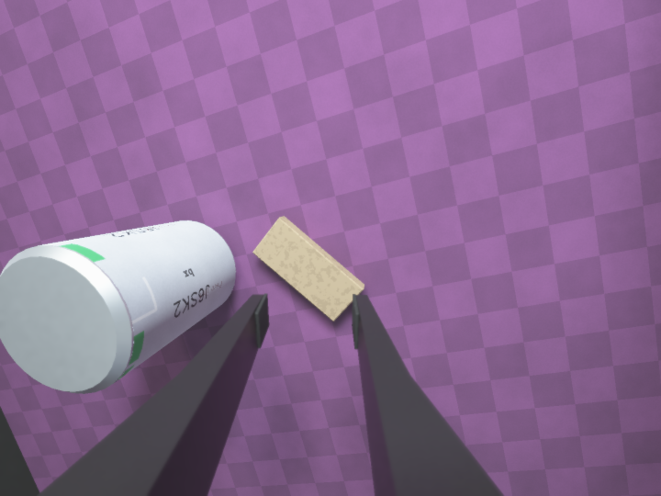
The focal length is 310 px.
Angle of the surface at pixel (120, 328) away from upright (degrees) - 46 degrees
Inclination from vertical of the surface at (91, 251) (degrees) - 0 degrees
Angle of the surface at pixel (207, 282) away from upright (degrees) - 0 degrees
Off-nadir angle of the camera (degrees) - 15 degrees
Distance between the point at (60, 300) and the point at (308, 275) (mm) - 133 millimeters
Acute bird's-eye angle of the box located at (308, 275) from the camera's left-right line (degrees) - 39 degrees
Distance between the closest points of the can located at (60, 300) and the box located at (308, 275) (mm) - 19 millimeters
